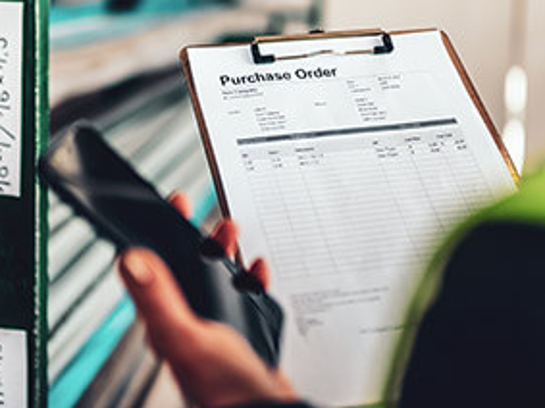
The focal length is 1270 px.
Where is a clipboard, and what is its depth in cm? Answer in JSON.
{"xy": [326, 51], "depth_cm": 94.7}
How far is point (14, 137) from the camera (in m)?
0.966
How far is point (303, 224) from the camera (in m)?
0.874
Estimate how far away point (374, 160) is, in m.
0.904
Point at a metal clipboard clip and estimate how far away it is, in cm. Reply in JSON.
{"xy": [318, 52], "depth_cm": 94.4}
